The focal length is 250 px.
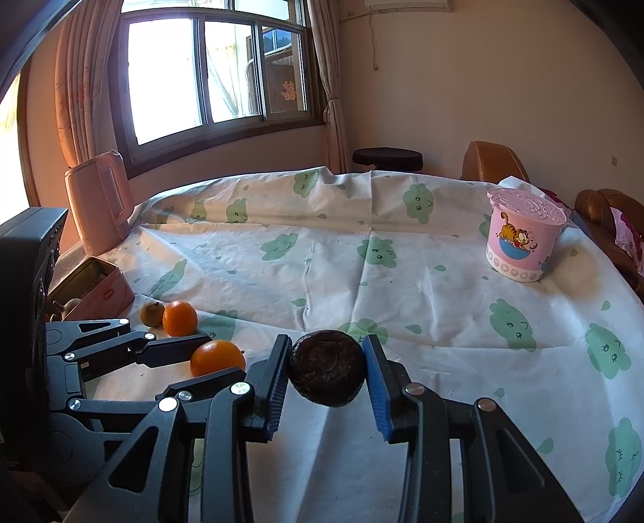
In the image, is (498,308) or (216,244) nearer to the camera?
(498,308)

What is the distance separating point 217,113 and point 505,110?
2302 mm

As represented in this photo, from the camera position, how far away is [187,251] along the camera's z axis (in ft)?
1.05

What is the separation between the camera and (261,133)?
151.5 centimetres

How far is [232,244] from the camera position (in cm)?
33.0

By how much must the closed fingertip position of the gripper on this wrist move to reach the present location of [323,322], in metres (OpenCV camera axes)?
(-0.003, 0.001, 0.072)

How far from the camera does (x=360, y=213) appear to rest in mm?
334

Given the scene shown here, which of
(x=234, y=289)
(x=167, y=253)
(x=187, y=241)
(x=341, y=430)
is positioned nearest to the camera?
(x=341, y=430)

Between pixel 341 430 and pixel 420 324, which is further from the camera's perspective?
pixel 420 324

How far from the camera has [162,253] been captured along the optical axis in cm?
32.7

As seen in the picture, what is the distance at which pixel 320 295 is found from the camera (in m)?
0.23

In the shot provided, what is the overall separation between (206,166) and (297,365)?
152.3 centimetres

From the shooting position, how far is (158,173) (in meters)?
1.01

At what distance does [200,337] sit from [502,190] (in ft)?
1.16

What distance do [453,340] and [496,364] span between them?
43 millimetres

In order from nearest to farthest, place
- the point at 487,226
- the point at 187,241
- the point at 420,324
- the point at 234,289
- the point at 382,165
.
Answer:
the point at 420,324 < the point at 234,289 < the point at 487,226 < the point at 187,241 < the point at 382,165

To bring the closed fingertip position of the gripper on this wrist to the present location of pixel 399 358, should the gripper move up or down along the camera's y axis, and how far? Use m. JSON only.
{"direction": "down", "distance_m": 0.021}

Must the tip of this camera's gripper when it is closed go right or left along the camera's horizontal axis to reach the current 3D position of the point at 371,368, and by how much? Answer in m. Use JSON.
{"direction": "right", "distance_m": 0.019}

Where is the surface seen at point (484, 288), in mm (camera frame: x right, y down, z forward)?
(165, 12, 218)

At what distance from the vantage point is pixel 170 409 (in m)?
0.06

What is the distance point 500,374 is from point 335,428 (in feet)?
0.42

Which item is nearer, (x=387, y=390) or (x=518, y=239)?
(x=387, y=390)

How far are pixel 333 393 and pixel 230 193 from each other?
1.312ft

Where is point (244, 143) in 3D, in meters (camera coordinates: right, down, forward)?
(-0.544, -0.903, 1.425)

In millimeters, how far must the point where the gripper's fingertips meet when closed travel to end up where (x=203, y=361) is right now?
83

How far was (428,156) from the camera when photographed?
6.538 ft

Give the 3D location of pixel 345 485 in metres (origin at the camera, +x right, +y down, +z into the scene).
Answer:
(0.012, 0.114, 0.099)
